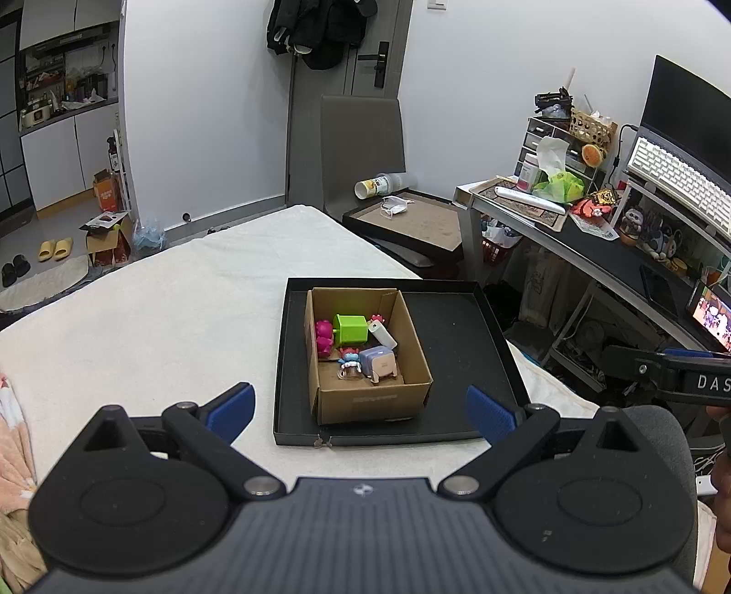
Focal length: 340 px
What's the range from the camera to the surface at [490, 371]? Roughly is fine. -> 24 inches.
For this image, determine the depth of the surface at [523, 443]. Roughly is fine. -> 3 inches.
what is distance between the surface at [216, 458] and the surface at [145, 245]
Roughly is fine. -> 67 inches.
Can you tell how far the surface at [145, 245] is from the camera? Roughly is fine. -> 55 inches.
